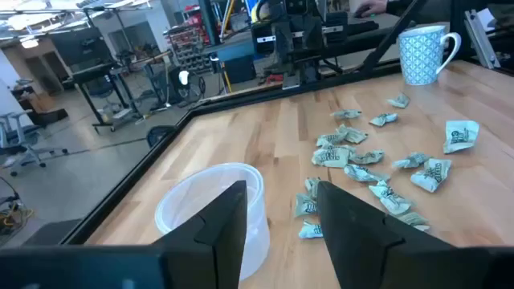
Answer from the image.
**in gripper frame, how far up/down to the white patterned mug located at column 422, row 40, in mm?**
75 up

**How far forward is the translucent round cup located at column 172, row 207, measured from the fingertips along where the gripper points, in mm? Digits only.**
104

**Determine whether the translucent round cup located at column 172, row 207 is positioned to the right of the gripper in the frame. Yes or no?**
No

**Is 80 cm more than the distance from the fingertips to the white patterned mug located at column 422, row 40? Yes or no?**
Yes

